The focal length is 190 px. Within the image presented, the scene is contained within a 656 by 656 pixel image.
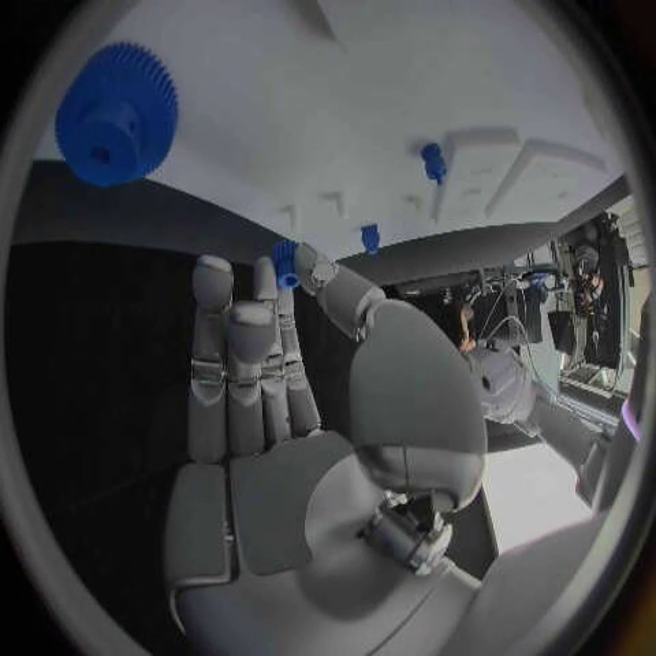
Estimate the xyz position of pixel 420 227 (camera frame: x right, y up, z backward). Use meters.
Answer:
(0.120, 0.099, -0.196)

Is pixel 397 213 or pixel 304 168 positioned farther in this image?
pixel 397 213

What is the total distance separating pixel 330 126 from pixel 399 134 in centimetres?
4.1

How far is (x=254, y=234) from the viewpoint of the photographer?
0.633 ft

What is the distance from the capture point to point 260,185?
110 millimetres

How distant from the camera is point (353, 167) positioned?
10.5 cm

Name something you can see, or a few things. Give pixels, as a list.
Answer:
- blue gear [116,114]

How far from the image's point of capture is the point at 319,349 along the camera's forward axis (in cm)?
101.7

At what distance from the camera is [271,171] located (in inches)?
3.94

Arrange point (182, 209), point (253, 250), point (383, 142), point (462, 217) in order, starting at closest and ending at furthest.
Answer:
point (383, 142) < point (182, 209) < point (462, 217) < point (253, 250)

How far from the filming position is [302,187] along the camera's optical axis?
0.399 feet

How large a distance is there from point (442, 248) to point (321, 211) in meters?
0.27

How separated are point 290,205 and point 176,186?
0.09 m

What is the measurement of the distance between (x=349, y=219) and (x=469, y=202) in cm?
12.4

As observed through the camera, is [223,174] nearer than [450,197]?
Yes

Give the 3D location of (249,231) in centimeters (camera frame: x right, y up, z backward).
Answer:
(-8.1, 8.5, -18.4)

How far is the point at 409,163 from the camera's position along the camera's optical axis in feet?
0.33

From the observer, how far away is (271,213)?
0.487 feet
